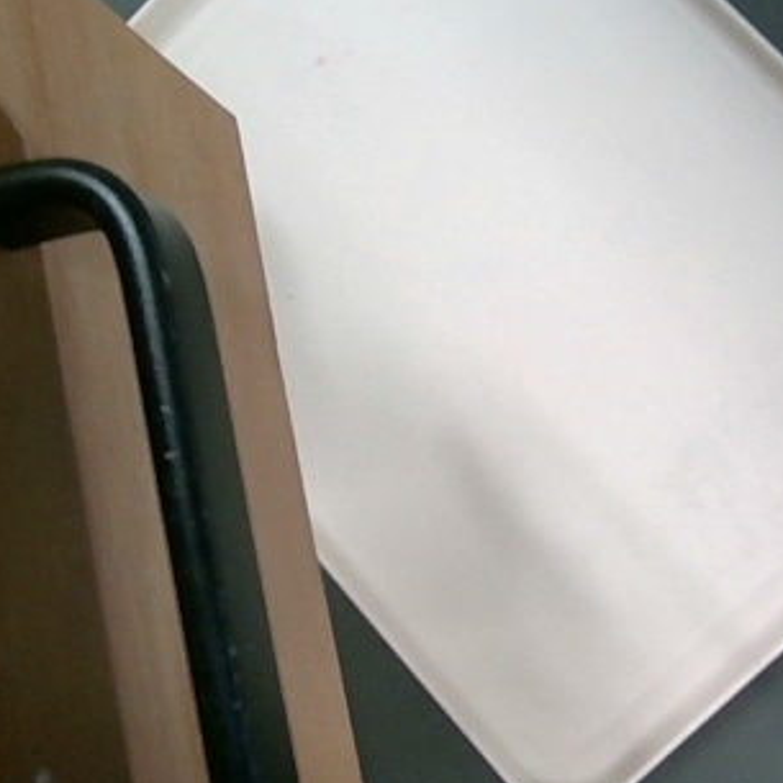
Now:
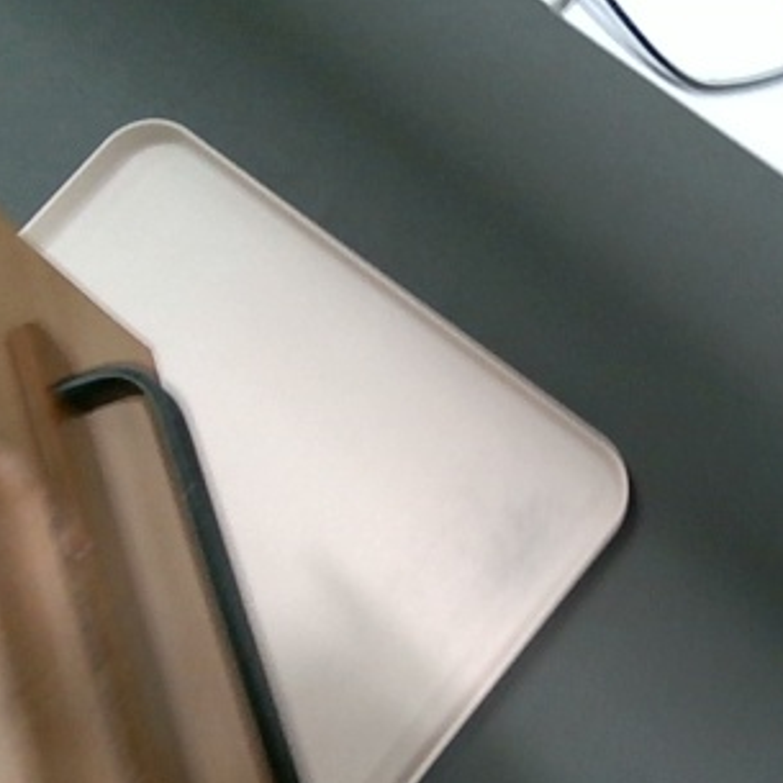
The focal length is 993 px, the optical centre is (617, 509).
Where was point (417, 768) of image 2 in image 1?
[691, 708]
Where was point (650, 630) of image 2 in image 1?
out of view
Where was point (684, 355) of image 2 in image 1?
out of view
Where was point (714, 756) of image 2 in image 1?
out of view
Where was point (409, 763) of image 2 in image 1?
[682, 700]
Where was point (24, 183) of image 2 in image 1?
out of view
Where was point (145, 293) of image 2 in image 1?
out of view
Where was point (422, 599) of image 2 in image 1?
[729, 483]
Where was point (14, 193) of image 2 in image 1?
out of view
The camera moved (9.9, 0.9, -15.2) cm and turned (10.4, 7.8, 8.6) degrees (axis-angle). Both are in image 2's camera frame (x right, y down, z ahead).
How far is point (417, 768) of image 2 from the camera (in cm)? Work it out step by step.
In image 1: (691, 708)
Lens distortion: small
With the camera's turn undone = (691, 708) rotated by (-10.4, -7.8, -8.6) degrees = (601, 899)
Shift in x = 601 - 417 = 184 px
Pixels from centre = 601 - 617 = -16 px
Depth = (focal length × move right - pixels from centre × move ahead) / shift = (993 × 9.9 - (-16) × (-15.2)) / 184 = (9830.7 - 243.2) / 184 = 9587.5 / 184 = 52.1 cm
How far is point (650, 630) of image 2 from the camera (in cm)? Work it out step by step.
In image 1: out of view, so can't triangulate
Estimated depth ≈ 52.8 cm
